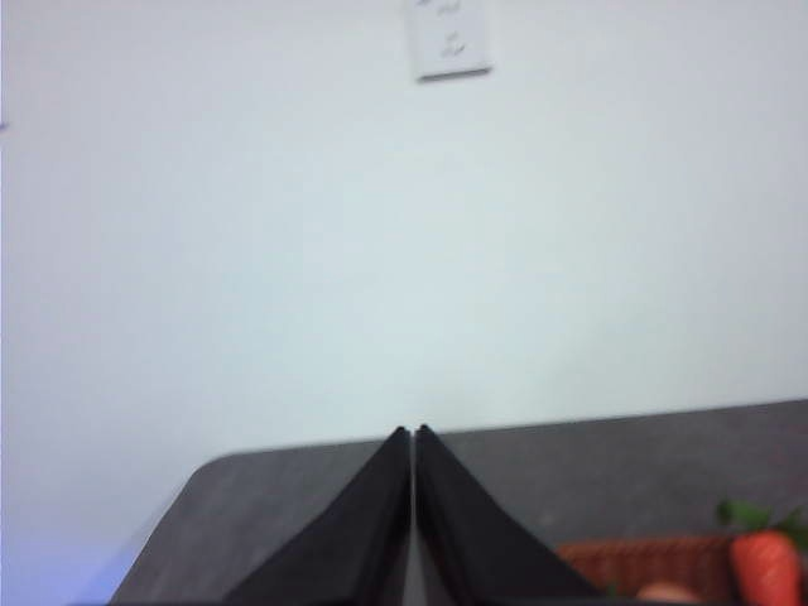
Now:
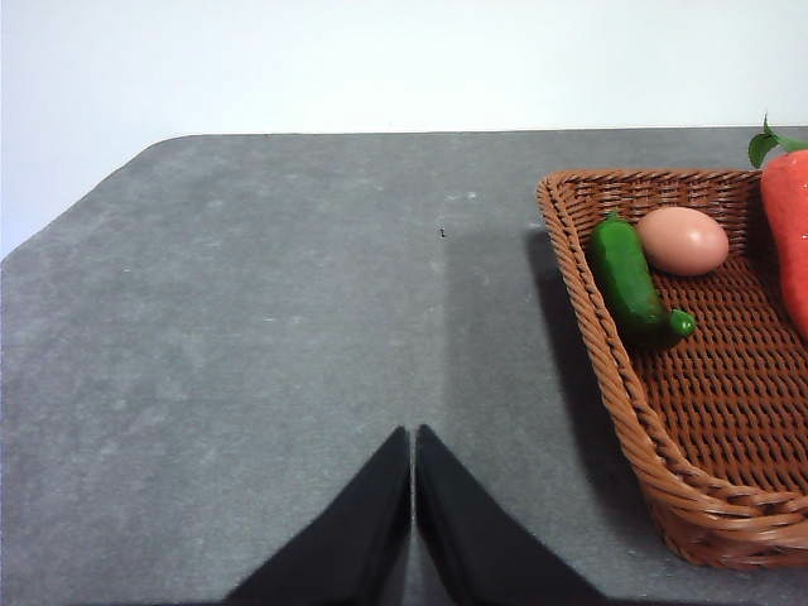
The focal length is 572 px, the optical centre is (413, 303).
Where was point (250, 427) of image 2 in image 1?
out of view
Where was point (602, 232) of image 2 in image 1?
out of view
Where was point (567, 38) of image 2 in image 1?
[549, 353]
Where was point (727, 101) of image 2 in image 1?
[699, 388]
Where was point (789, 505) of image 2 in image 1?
out of view
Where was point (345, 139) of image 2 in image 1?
[366, 449]
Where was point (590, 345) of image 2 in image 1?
out of view
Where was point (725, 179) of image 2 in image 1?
[700, 549]
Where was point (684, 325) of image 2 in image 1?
out of view
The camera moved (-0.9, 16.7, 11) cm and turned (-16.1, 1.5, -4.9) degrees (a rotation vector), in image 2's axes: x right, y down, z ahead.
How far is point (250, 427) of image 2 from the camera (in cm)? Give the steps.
Match in image 1: out of view, so can't triangulate
Depth by eye ≈ 29.3 cm
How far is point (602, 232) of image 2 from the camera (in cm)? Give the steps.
Match in image 1: out of view, so can't triangulate
Depth by eye ≈ 38.1 cm
